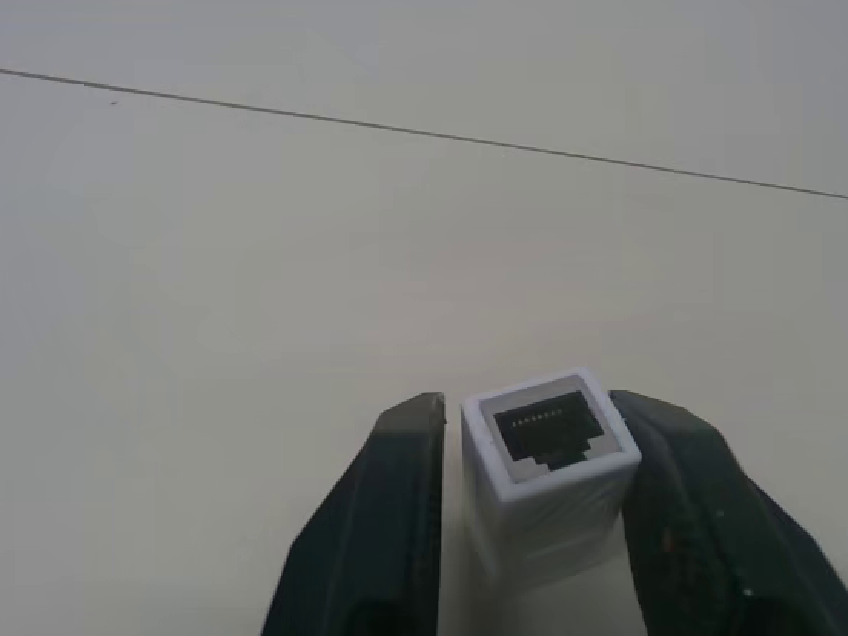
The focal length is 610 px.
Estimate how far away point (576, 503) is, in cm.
8.5
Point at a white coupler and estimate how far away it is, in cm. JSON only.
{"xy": [546, 478], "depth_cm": 8.1}
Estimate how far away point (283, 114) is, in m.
0.19
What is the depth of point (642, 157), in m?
0.18
